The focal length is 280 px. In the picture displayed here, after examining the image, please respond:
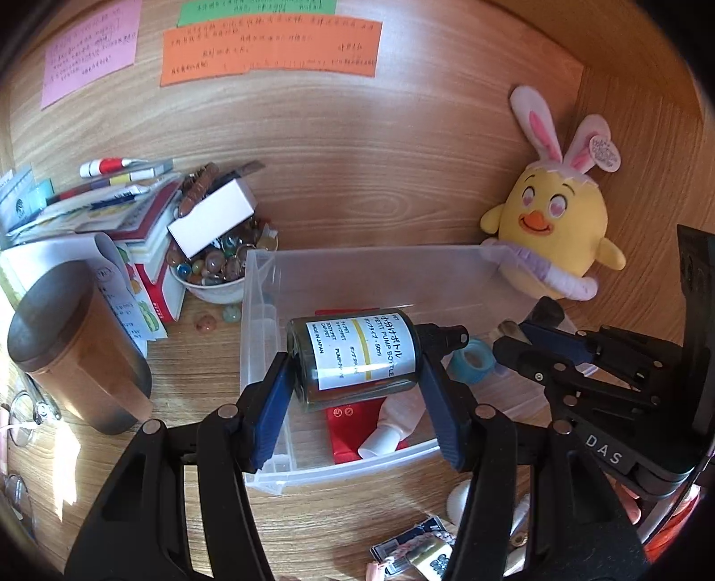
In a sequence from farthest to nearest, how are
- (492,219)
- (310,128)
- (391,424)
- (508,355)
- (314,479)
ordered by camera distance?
(492,219) > (310,128) > (391,424) > (508,355) > (314,479)

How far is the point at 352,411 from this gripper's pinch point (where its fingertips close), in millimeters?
74

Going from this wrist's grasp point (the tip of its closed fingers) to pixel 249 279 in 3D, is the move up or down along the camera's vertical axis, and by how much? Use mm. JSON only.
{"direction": "up", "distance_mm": 41}

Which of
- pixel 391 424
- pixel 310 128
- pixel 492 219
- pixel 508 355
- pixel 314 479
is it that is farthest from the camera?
pixel 492 219

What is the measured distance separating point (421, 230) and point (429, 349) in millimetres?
276

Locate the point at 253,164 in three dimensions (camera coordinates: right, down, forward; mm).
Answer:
(-103, -124, 239)

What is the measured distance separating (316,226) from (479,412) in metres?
0.28

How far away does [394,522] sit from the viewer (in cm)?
13.4

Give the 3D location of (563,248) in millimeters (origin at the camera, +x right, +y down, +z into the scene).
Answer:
(229, -45, 240)

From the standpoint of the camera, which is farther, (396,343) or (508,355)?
(508,355)

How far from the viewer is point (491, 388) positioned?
219mm

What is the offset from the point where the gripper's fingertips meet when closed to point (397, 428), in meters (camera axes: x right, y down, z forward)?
(0.027, 0.059, 0.037)

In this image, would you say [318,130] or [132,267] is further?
[318,130]

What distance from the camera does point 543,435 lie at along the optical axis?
0.06 meters

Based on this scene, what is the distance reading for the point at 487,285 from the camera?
0.29m

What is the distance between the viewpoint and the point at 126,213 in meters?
0.13

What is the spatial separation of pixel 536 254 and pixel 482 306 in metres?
0.09

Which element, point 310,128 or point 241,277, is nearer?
point 241,277

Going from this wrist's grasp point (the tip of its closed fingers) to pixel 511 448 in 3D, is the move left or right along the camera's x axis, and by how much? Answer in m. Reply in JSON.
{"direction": "right", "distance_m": 0.040}

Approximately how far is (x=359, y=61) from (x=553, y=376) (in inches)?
11.53

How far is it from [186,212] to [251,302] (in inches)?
3.53

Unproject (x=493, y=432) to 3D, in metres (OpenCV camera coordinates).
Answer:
(0.037, 0.039, 0.061)

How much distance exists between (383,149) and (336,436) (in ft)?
0.90

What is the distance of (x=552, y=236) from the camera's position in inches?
9.73

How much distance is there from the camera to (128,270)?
159 mm

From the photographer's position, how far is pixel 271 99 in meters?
0.20

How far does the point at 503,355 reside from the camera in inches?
5.76
